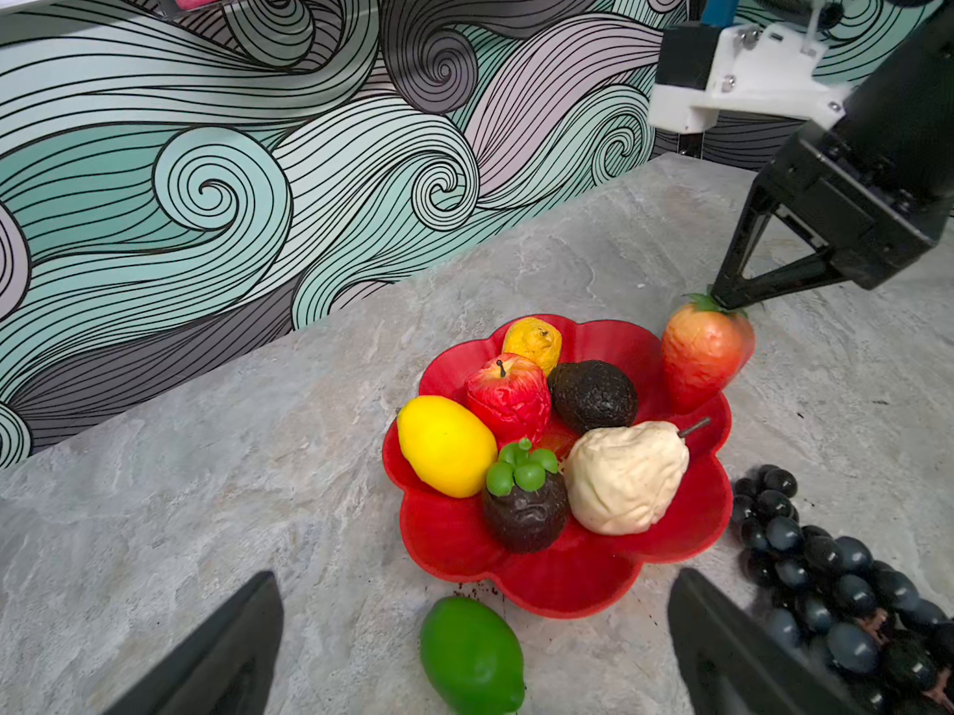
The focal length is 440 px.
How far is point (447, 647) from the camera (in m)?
0.24
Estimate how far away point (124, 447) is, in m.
0.50
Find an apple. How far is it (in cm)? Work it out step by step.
Location: (506, 388)
Edges: (484, 364), (542, 432)
Size in the image = √((542 - 484)² + (432 - 364)²) = 89 px
Actual size ≈ 7.1 cm
Distance from the camera = focal length × actual size / size in the image = 440 × 7.1 / 89 = 35.1 cm
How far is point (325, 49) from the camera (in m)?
0.51
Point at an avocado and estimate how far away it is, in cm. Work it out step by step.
Location: (593, 391)
Edges: (552, 401), (635, 388)
Size in the image = √((635 - 552)² + (401 - 388)²) = 84 px
Actual size ≈ 6.5 cm
Distance from the camera = focal length × actual size / size in the image = 440 × 6.5 / 84 = 34.0 cm
